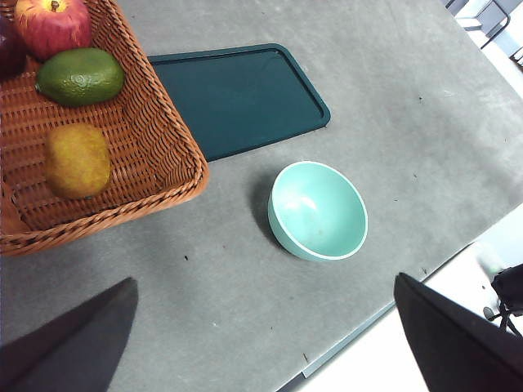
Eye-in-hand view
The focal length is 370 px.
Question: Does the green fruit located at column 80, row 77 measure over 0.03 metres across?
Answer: Yes.

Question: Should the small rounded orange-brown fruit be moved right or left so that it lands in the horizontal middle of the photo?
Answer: right

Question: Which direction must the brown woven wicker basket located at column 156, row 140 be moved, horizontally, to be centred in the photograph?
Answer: right

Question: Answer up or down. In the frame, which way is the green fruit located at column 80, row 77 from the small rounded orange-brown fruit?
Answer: up

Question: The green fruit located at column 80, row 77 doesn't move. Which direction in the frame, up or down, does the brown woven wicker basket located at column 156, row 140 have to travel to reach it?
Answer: up

